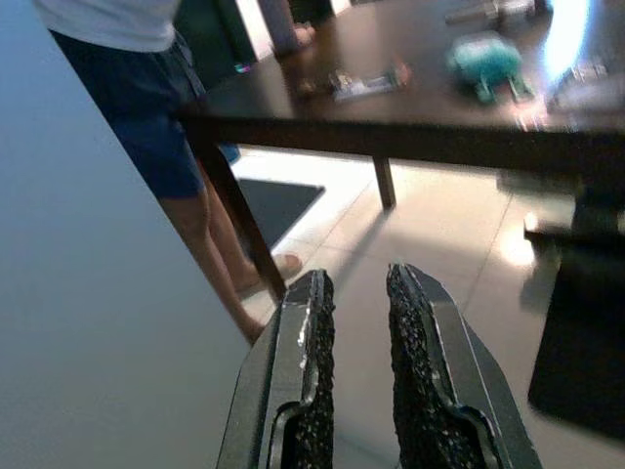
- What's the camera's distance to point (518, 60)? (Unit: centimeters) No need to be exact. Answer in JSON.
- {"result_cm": 46}
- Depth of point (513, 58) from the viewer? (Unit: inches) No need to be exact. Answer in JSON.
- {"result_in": 18}
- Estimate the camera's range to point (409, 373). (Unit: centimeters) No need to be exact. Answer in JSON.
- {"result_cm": 8}
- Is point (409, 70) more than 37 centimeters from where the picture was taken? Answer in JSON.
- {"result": true}
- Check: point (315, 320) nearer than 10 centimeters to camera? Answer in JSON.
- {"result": true}
